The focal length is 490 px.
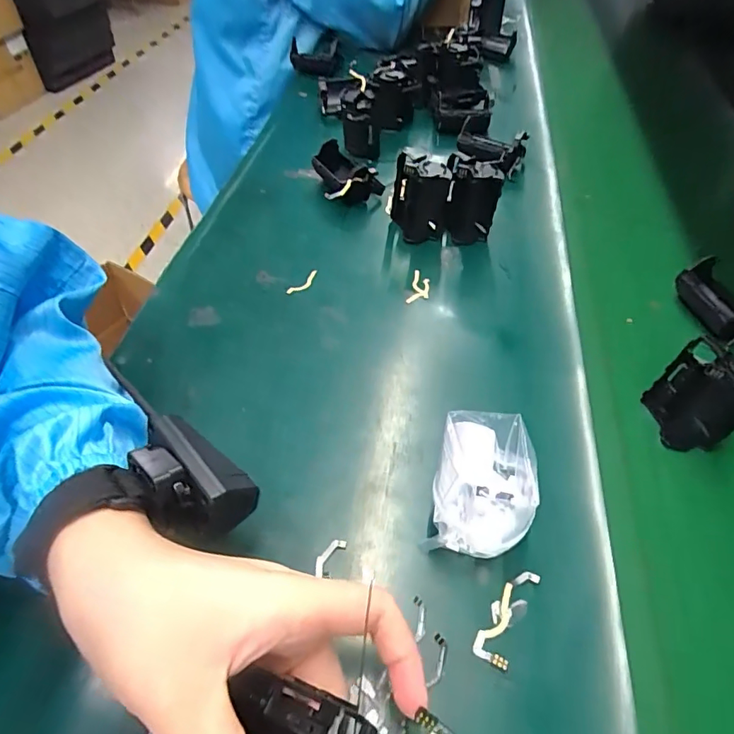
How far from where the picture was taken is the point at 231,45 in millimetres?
855

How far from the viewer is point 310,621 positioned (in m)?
0.187

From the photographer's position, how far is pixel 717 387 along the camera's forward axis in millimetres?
317

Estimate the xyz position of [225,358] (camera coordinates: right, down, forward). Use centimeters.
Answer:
(-11.0, -0.6, 37.9)

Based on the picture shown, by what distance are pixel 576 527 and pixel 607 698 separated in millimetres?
85

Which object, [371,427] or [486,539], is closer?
[486,539]

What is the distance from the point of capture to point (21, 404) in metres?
0.245

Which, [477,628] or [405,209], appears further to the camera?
[405,209]

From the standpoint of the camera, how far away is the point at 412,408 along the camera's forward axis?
0.357 meters

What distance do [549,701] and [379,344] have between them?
0.819 ft

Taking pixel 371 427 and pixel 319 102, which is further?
pixel 319 102

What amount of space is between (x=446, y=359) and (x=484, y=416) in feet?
0.362

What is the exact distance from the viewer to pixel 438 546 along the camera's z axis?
0.286 meters

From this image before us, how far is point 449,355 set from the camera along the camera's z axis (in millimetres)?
390

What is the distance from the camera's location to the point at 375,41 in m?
0.789

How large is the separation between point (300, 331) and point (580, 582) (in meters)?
0.259

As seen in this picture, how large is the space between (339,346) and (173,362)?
0.422 ft

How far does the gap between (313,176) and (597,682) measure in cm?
51.1

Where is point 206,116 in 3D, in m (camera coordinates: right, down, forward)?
(-0.317, -0.494, 0.964)

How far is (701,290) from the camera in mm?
420

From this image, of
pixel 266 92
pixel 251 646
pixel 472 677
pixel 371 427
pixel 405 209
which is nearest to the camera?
pixel 251 646

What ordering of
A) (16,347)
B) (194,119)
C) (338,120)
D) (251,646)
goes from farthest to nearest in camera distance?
(194,119), (338,120), (16,347), (251,646)

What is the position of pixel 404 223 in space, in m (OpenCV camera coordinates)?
(0.039, -0.148, 0.507)
